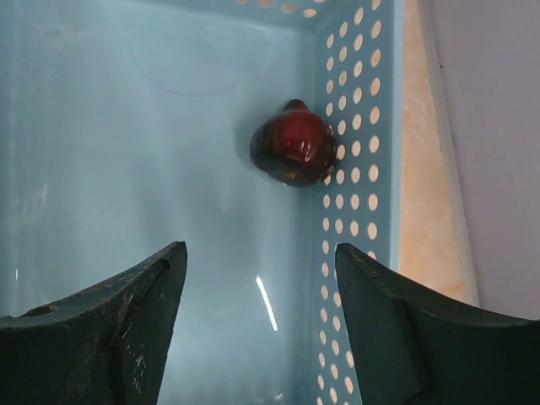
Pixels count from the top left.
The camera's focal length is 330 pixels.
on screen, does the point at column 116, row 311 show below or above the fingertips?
Below
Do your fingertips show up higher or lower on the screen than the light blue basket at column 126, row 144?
Lower
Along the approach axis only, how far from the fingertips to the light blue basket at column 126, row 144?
76 millimetres
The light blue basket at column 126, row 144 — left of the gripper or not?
Yes
